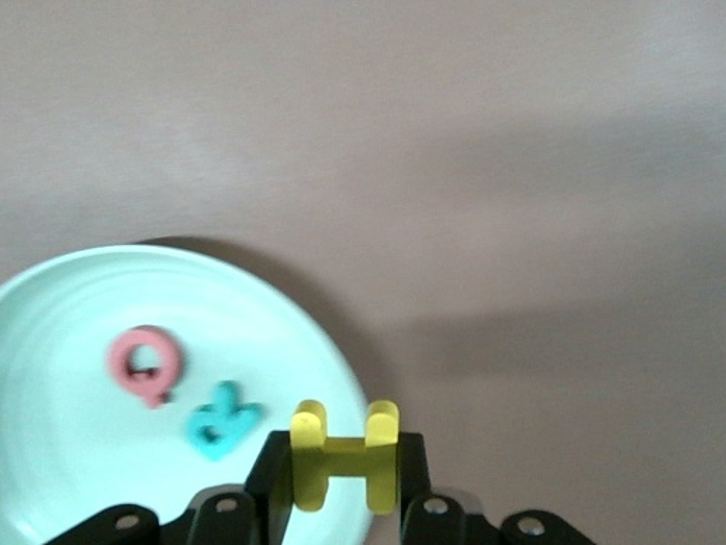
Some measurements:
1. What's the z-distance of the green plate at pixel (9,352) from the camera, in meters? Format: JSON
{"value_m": 0.254}
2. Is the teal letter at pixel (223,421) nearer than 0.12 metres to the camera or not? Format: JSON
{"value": false}
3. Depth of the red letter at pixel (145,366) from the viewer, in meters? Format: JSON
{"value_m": 0.259}
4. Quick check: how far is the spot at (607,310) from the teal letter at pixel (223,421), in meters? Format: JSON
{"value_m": 0.186}
